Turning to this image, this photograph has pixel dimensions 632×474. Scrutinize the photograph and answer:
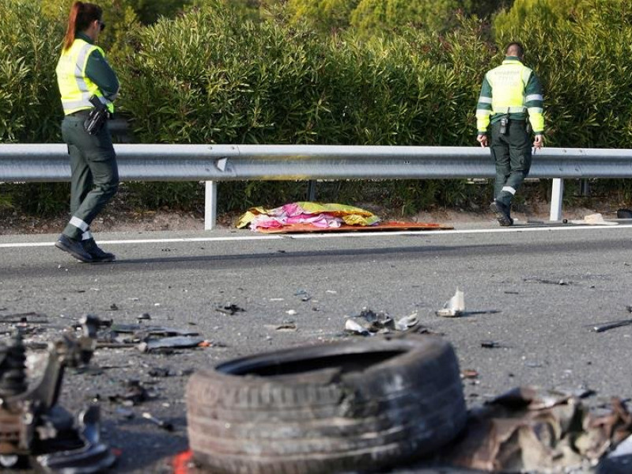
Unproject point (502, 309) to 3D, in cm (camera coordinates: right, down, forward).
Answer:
(107, 41, 638)

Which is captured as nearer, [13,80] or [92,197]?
[92,197]

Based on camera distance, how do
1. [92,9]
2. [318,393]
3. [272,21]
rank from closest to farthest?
[318,393] → [92,9] → [272,21]

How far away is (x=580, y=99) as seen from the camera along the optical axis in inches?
579

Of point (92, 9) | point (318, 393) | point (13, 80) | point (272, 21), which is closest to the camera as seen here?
point (318, 393)

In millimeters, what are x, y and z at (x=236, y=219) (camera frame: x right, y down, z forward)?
(-871, -190, 12113)

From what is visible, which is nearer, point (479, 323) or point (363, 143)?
point (479, 323)

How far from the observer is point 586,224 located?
12.4m

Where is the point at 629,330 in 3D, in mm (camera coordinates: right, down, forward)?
(1642, 489, 5832)

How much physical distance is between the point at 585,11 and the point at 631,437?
14.4 m

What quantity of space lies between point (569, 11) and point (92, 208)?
1960 cm

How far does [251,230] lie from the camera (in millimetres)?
10763

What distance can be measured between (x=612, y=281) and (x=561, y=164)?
5.79 metres

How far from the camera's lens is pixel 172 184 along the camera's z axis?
11.9m

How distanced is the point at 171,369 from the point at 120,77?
25.2 ft

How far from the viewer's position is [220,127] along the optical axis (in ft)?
39.4

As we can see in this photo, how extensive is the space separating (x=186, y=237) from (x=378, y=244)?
1.69 meters

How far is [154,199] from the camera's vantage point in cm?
1192

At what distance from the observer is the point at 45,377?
328 cm

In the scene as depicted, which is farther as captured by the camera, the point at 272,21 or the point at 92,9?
the point at 272,21

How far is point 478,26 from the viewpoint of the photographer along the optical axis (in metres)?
14.5

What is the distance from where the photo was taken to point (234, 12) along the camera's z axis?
42.4 feet

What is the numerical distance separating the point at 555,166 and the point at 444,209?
4.62 feet
